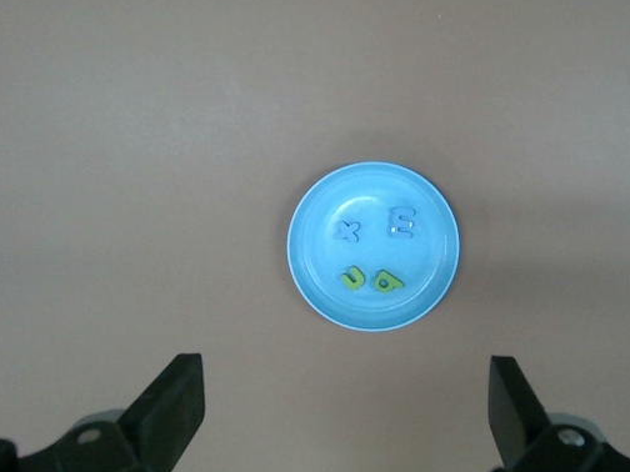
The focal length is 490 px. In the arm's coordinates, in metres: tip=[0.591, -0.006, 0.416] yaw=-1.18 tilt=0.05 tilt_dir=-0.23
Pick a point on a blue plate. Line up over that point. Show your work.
Blue plate: pixel (374, 231)
Going straight down, the gripper lands at: (357, 236)
Gap right in the picture ~ 0.019 m
Gap up in the picture ~ 0.005 m
Picture right, in the arm's axes = (cos(yaw), sin(yaw)) = (cos(-1.18), sin(-1.18)) = (0.381, -0.925)
Picture up, in the arm's axes = (-sin(yaw), cos(yaw)) = (0.925, 0.381)
Move = gap right * picture right + gap up * picture up = 0.019 * (0.381, -0.925) + 0.005 * (0.925, 0.381) = (0.012, -0.016) m
New position = tip + move = (0.591, -0.006) + (0.012, -0.016) = (0.603, -0.022) m
Length of the move = sqrt(0.012**2 + (-0.016)**2) = 0.02000 m
Lined up before moving (within 0.02 m)? 0.02000 >= 0.02, so no
